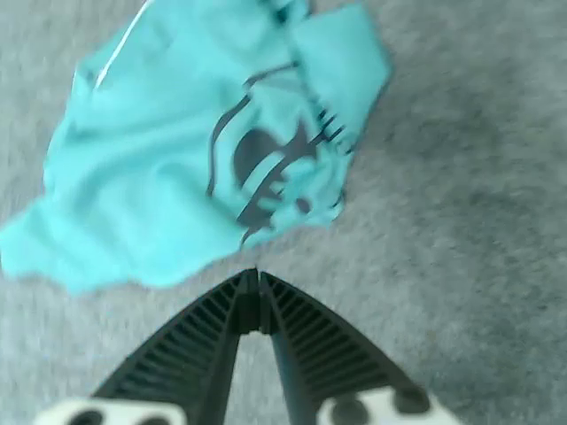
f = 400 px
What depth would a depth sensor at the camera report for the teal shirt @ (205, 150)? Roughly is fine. The teal shirt @ (205, 150) sits about 22 centimeters away.
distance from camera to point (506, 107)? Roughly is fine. Estimated at 24 centimeters.
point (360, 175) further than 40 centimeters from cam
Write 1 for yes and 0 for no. 0
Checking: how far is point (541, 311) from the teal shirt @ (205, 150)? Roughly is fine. approx 23 centimeters
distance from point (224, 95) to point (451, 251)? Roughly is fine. That's roughly 17 centimeters.
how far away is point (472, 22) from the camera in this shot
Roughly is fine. Its depth is about 24 centimeters.
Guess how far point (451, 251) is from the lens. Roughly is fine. It's about 25 centimeters away.
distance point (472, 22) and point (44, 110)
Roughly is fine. approx 28 centimeters
